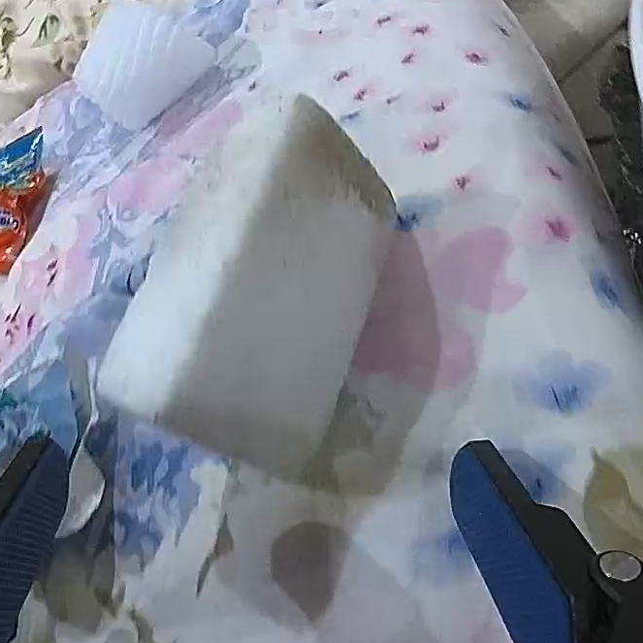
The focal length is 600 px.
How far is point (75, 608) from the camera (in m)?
0.15
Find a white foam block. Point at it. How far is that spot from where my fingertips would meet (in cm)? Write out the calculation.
Where the fingertips would meet: at (259, 450), depth ≈ 12.9 cm
White foam block: at (233, 344), depth ≈ 11.6 cm
Forward = object depth − fingertip depth = 11.6 − 12.9 = -1.3 cm
Right of the fingertips ≈ -0.5 cm
Down from the fingertips ≈ -2.5 cm
Distance = √(forward² + right² + down²) = √((-1.3)² + (-0.5)² + (-2.5)²) = 2.9 cm
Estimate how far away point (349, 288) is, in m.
0.14
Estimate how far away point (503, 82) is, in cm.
17.3
